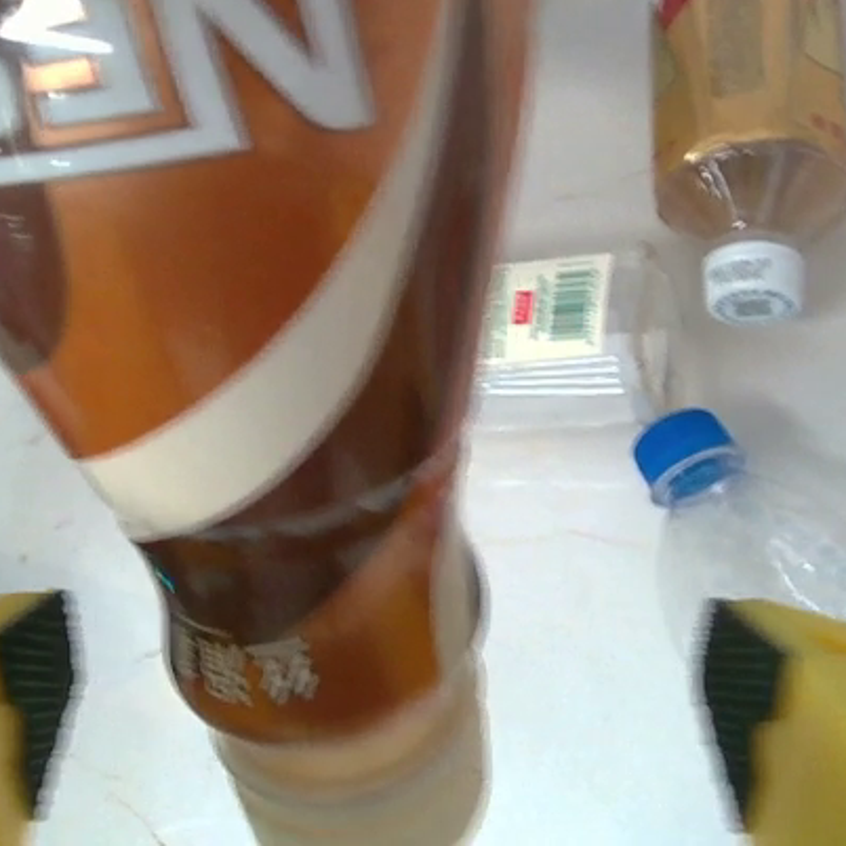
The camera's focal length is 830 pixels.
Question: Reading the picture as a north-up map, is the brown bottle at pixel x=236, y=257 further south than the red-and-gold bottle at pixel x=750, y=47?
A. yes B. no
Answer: A

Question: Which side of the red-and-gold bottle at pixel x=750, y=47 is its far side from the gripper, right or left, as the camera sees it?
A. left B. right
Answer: B

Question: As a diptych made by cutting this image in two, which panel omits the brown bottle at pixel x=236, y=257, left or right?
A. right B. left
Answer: A

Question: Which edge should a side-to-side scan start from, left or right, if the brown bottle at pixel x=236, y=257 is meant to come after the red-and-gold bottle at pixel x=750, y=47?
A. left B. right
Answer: B

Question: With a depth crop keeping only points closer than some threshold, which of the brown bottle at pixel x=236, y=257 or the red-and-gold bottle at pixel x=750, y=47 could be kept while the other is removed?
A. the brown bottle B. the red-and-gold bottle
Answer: A

